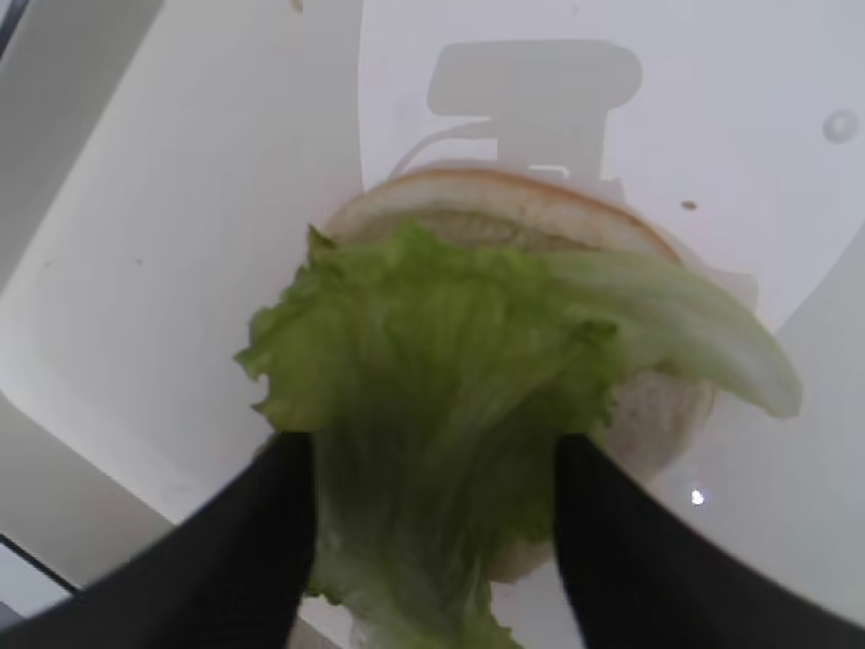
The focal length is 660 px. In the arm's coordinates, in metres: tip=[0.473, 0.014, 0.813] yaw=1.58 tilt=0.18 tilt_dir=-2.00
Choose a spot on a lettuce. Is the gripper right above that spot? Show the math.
Lettuce: at (437, 364)
Going straight down, the gripper lands at: (435, 486)
Gap right in the image ~ 0.001 m
Gap up in the image ~ 0.027 m
Image right, in the arm's axes = (cos(yaw), sin(yaw)) = (cos(1.58), sin(1.58)) = (-0.009, 1.000)
Image up, in the arm's axes = (-sin(yaw), cos(yaw)) = (-1.000, -0.009)
Move = gap right * image right + gap up * image up = 0.001 * (-0.009, 1.000) + 0.027 * (-1.000, -0.009) = (-0.027, 0.001) m
New position = tip + move = (0.473, 0.014) + (-0.027, 0.001) = (0.446, 0.015) m
Distance to move = sqrt((-0.027)**2 + 0.001**2) = 0.027 m
Lined up (within 0.02 m)? 0.027 >= 0.02, so no
